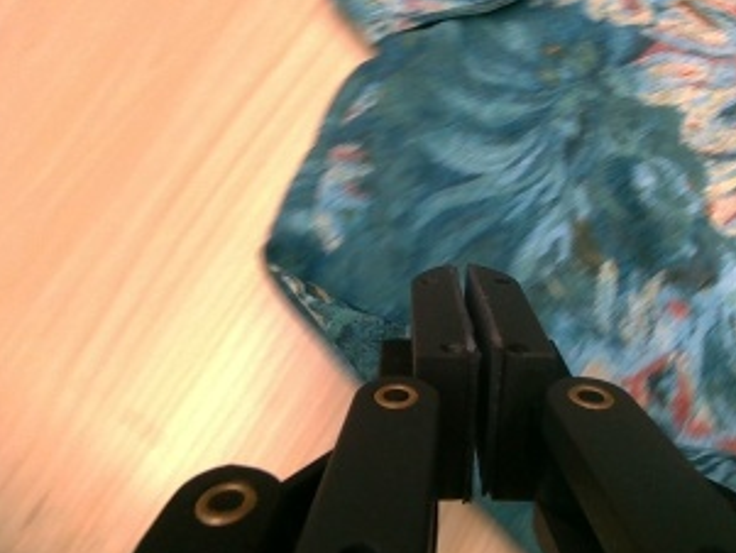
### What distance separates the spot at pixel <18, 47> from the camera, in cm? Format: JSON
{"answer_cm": 26.0}

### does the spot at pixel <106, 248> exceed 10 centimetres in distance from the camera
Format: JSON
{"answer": true}

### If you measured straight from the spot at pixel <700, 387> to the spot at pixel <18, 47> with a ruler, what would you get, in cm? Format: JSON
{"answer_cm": 31.7}

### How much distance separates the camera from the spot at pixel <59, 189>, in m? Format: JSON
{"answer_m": 0.233}

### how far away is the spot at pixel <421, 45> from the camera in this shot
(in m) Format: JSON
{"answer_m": 0.199}

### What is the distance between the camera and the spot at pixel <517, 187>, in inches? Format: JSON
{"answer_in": 7.1}

